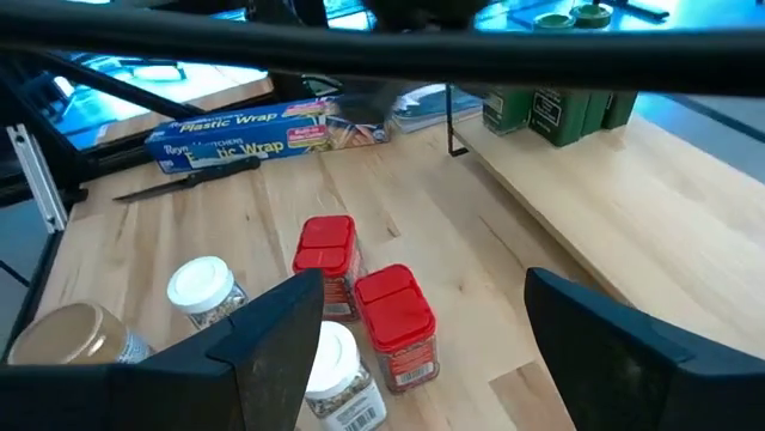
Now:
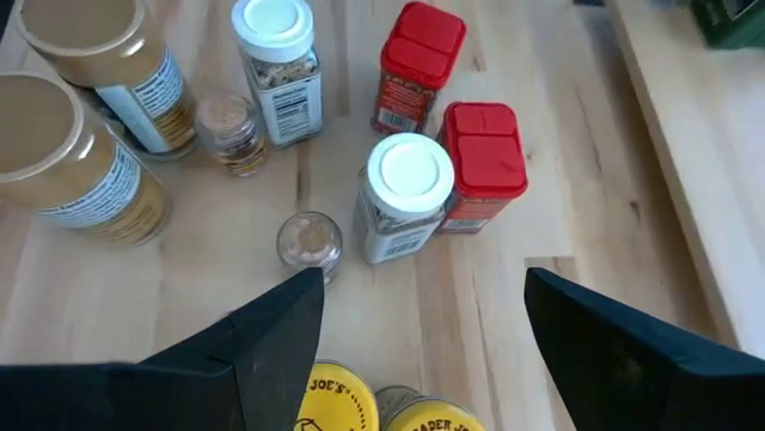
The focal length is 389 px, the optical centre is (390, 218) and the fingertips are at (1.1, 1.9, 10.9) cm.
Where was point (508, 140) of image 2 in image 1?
[408, 291]
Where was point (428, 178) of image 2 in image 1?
[334, 354]
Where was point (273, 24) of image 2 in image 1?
[197, 285]
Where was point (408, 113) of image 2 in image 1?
[335, 299]
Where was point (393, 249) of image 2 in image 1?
[353, 426]
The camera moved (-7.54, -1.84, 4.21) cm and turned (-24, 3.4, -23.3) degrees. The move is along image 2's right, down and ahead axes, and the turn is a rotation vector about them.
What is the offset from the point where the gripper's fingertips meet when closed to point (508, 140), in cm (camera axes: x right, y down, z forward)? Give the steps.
Same point in image 1: (408, 291)
Lens distortion: small
Without the rotation = (408, 291) rotated by (24, -3.4, 23.3) degrees = (388, 127)
Shift in x = 388 − 508 = -120 px
Pixels from centre = 388 − 390 = -2 px
Depth = (focal length × move right − pixels from centre × move ahead) / shift = (389 × (-7.54) − (-2) × 4.21) / (-120) = (-2933.06 − (-8.42)) / (-120) = -2924.64 / (-120) = 24.4 cm
Right of the camera = (x − centre x) × depth / focal length = (508 − 390) × 24.4 / 389 = 7.4 cm
Down from the camera = (y − centre y) × depth / focal length = (140 − 218) × 24.4 / 389 = -4.9 cm
From the fingertips = (right, down, depth) − fingertips = (7.4, -4.9, 24.4) − (1.1, 1.9, 10.9) = (6.3, -6.8, 13.5) cm
Would the fingertips close on that exact spot? no
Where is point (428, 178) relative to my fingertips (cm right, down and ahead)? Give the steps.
Same point in image 1: (334, 354)
Lens distortion: small
Without the rotation = (334, 354) rotated by (24, -3.4, 23.3) degrees = (298, 154)
Shift in x = 298 − 428 = -130 px
Pixels from centre = 298 − 390 = -92 px
Depth = (focal length × move right − pixels from centre × move ahead) / shift = (389 × (-7.54) − (-92) × 4.21) / (-130) = (-2933.06 − (-387.32)) / (-130) = -2545.74 / (-130) = 19.6 cm
Right of the camera = (x − centre x) × depth / focal length = (428 − 390) × 19.6 / 389 = 1.9 cm
Down from the camera = (y − centre y) × depth / focal length = (178 − 218) × 19.6 / 389 = -2.0 cm
From the fingertips = (right, down, depth) − fingertips = (1.9, -2.0, 19.6) − (1.1, 1.9, 10.9) = (0.8, -3.9, 8.7) cm
Would the fingertips close on that exact spot? no
